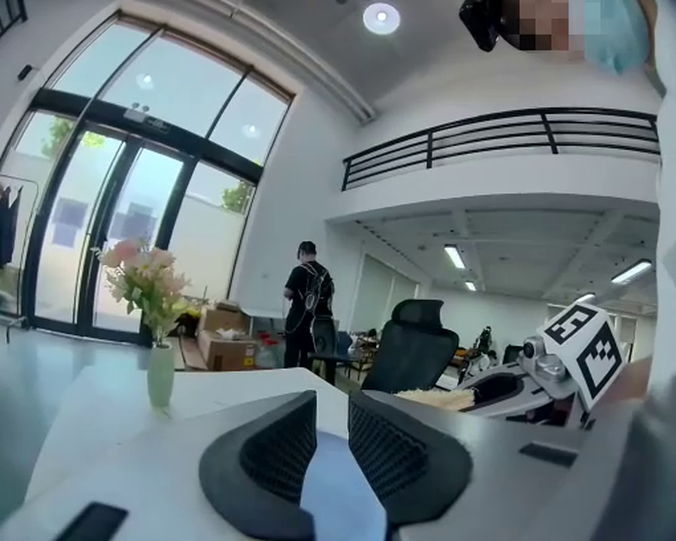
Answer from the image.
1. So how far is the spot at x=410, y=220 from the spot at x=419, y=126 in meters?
1.57m
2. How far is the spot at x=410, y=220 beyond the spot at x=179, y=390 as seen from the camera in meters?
2.99m
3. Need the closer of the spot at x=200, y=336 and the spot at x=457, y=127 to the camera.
the spot at x=200, y=336
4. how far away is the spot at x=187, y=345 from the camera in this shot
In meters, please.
1.68m
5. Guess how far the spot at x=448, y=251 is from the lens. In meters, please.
3.28m
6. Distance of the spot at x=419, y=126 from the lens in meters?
2.81m
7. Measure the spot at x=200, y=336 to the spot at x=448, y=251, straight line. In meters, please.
3.84m
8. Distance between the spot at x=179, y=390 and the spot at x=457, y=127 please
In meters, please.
3.72m
